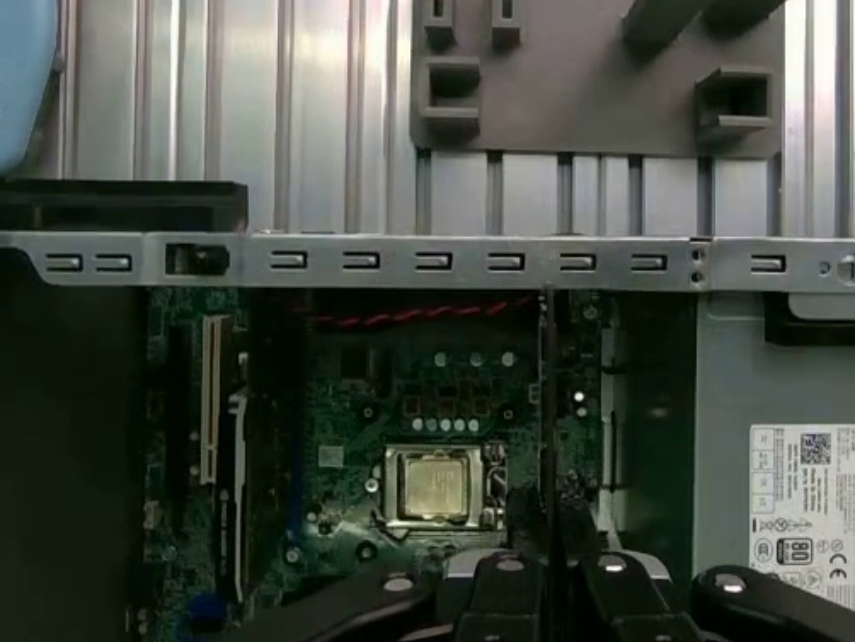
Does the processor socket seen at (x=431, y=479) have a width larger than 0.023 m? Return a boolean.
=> true
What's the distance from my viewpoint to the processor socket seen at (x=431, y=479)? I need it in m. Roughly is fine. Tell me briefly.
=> Somewhere near 0.36 m.
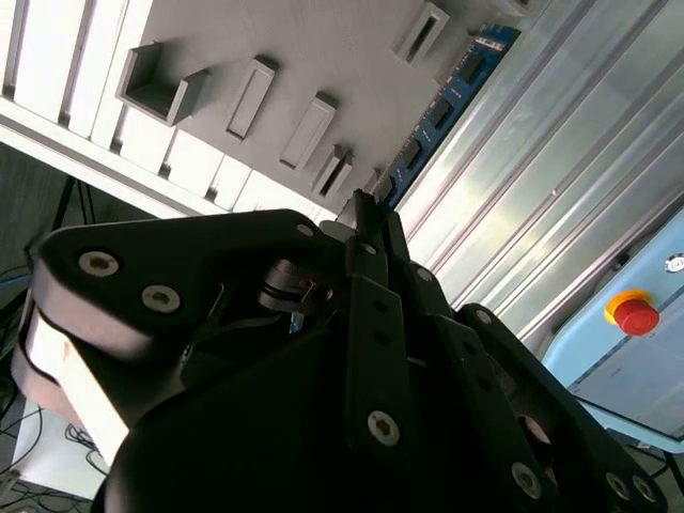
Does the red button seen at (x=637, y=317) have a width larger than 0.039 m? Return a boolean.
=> false
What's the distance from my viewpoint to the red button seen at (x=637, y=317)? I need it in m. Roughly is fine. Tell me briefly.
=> Somewhere near 0.33 m.
